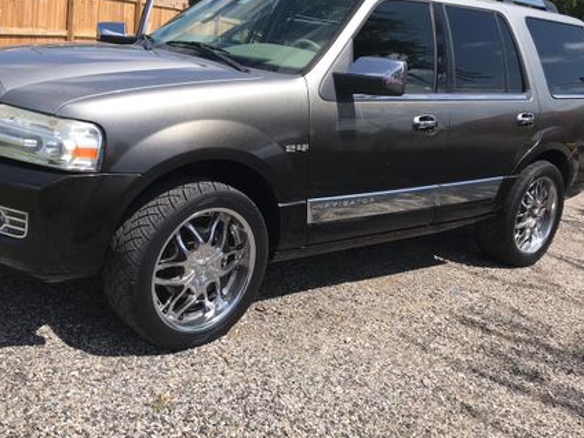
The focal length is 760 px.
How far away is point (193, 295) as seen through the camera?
3.79 meters

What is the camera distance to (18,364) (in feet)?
11.1

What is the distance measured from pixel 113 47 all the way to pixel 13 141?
1.31 metres

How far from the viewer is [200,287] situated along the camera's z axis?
3785 mm

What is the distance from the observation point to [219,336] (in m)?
3.92

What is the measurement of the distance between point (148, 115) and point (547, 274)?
3890 millimetres

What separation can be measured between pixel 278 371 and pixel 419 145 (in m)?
1.68

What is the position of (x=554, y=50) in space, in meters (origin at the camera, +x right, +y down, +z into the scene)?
(2.05, -1.32, 5.97)

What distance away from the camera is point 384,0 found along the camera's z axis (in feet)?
14.8

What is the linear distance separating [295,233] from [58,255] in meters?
1.33

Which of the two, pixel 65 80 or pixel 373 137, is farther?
pixel 373 137

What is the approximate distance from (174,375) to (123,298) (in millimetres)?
429

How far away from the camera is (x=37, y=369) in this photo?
3.37 m

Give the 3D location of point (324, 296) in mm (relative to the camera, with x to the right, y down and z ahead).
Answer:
(202, 488, 4822)

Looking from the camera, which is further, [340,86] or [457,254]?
[457,254]

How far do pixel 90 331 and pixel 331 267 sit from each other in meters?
2.06

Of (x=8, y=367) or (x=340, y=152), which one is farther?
(x=340, y=152)

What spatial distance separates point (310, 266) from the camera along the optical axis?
5360 millimetres

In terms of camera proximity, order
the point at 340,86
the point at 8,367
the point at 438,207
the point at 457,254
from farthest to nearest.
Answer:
1. the point at 457,254
2. the point at 438,207
3. the point at 340,86
4. the point at 8,367

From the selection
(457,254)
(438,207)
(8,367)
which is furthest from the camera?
(457,254)

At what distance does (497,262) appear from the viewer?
6.09 m

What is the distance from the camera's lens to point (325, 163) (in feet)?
13.4

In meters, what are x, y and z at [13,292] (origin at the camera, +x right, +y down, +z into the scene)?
(-1.50, 0.40, 4.06)
